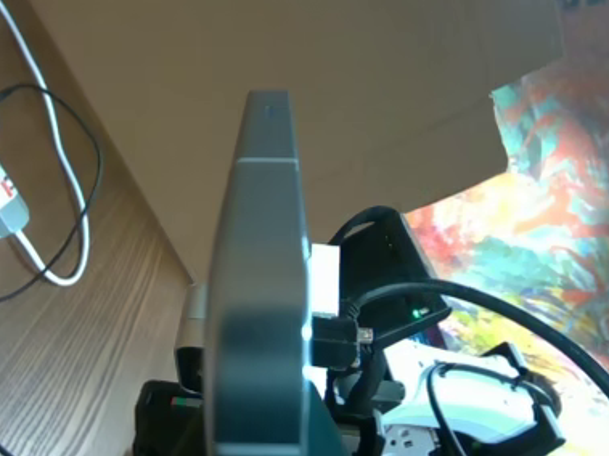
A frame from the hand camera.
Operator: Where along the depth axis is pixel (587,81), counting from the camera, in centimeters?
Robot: about 222.1 cm
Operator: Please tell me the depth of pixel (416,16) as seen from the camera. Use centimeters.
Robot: about 85.5 cm
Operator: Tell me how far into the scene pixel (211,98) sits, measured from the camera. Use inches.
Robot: about 35.7 in
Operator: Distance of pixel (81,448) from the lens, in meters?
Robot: about 0.552 m
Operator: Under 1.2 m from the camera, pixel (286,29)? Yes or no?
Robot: yes
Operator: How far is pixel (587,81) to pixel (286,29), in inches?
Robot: about 72.2 in
